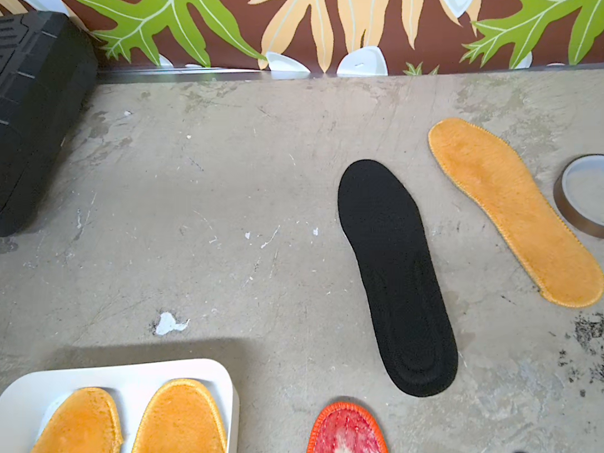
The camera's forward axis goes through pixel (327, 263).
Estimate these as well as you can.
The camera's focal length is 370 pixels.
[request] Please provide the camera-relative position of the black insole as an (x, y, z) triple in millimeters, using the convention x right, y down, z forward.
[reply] 63, 12, 348
